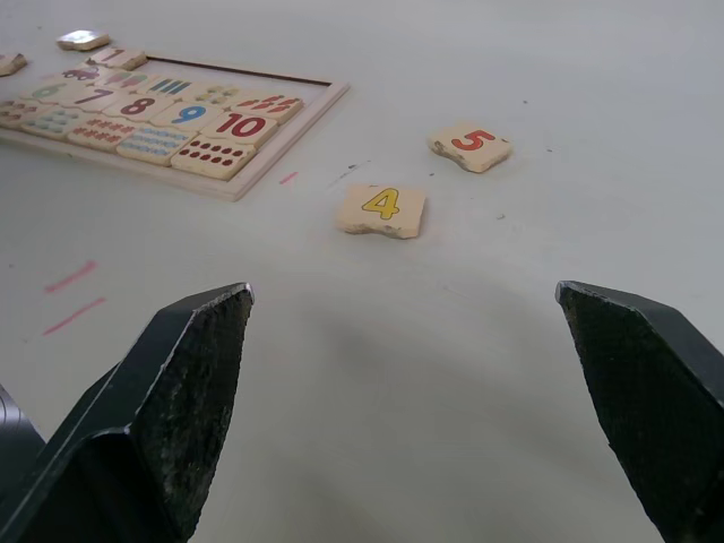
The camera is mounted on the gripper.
Q1. I'd like to know which is nearer the camera: the point at [192, 473] or the point at [216, 208].
A1. The point at [192, 473].

Q2. Need depth of the point at [475, 328] from the camera. Report lengths in inches.
A2. 5.7 inches.

Q3. Is the point at [664, 515] nearer to the camera than the point at [100, 177], or the other way round?
A3. The point at [664, 515].

Q4. Tell me if the point at [453, 200] is beyond 5.2 inches from the camera.
A4. Yes.

